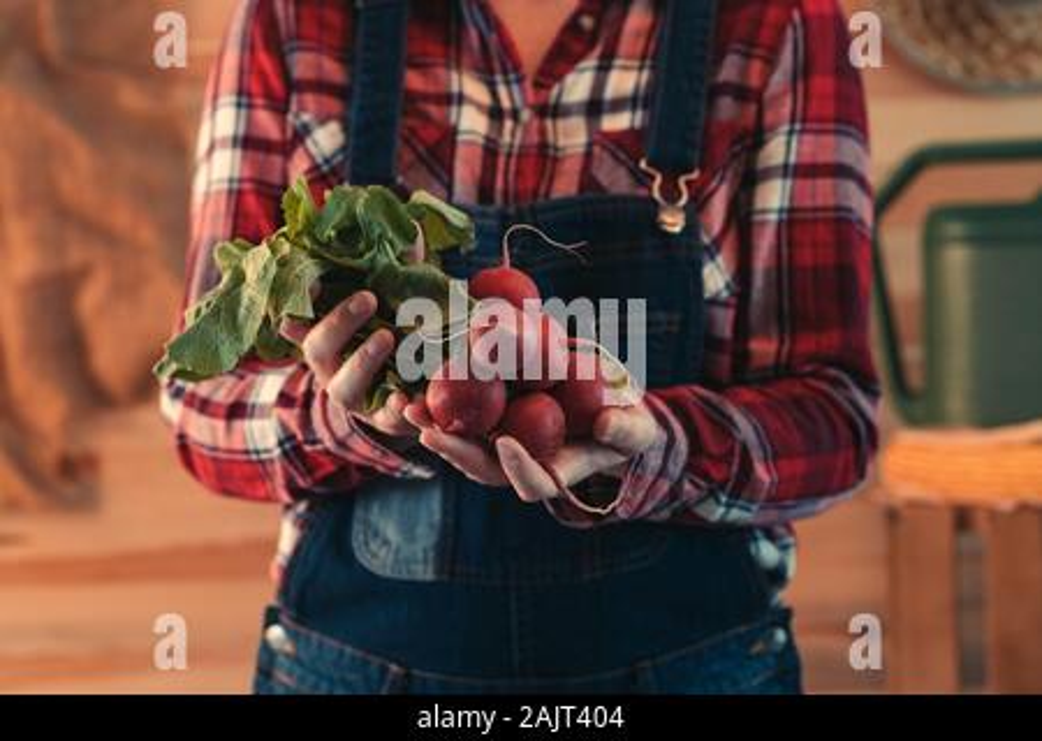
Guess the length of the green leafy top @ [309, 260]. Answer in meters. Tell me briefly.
Around 0.20 meters long.
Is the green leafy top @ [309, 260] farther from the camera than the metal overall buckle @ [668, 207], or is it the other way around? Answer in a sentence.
That's the metal overall buckle.
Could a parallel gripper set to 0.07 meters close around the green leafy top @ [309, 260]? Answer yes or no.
no
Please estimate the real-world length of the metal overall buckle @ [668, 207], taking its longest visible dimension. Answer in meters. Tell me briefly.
Around 0.05 meters, longest side.
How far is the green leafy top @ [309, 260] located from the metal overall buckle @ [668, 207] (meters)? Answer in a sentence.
My estimate is 0.35 meters.
